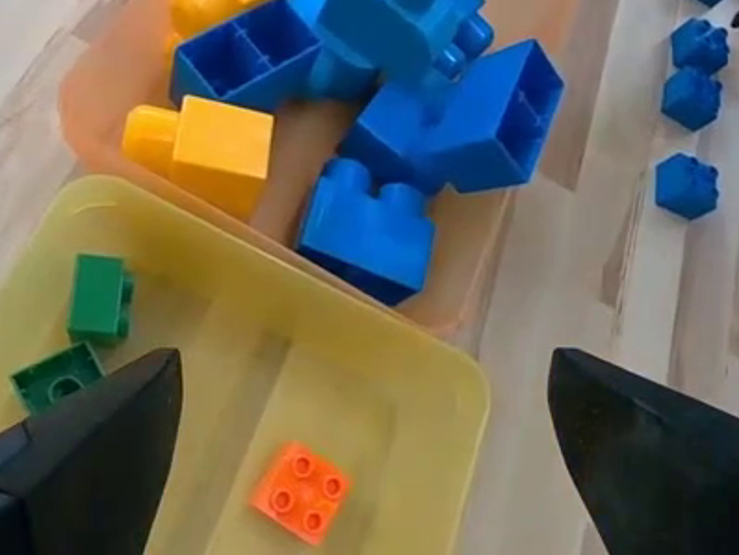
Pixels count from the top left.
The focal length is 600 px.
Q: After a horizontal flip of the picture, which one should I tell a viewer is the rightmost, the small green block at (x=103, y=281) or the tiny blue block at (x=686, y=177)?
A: the small green block
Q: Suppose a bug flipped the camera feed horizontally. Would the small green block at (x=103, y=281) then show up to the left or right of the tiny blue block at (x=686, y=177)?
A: right
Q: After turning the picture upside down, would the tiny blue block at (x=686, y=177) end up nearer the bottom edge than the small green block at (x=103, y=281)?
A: yes
